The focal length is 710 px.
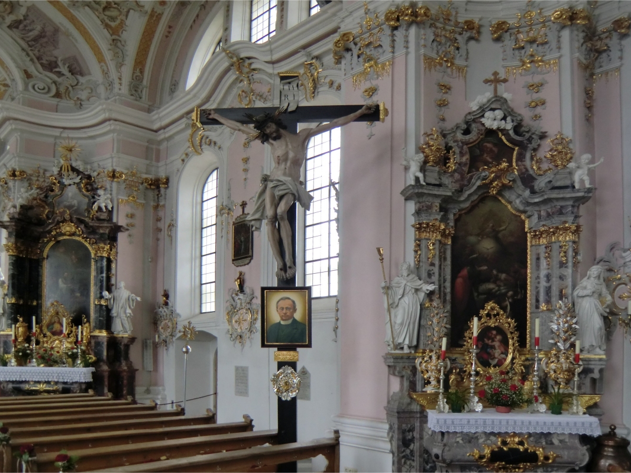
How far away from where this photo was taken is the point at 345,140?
9.83 m

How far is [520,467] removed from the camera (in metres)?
7.30

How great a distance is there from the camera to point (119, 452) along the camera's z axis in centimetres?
586

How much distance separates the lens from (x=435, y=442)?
742 cm

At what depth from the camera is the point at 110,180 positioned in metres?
15.2

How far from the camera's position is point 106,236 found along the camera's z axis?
14688mm

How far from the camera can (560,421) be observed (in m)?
7.22

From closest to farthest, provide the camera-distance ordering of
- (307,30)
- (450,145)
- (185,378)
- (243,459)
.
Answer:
(243,459) → (450,145) → (307,30) → (185,378)

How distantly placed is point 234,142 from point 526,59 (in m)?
6.05

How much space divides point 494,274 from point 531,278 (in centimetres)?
44

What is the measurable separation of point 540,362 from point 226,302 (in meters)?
6.38

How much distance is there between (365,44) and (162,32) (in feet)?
24.7

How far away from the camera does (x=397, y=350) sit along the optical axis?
8339mm

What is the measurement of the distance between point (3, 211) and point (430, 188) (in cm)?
1162

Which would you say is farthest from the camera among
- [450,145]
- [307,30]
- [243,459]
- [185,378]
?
[185,378]

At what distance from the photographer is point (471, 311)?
339 inches

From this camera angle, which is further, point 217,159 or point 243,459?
point 217,159

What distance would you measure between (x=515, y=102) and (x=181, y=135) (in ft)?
26.9

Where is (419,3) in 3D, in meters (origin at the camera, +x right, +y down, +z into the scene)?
(1.35, -3.01, 9.12)

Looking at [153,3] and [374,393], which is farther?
[153,3]

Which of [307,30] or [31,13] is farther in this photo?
[31,13]

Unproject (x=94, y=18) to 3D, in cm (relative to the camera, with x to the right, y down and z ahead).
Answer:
(-483, -477, 1546)

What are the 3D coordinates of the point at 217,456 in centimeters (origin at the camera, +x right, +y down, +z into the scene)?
(-82, 184, 590)
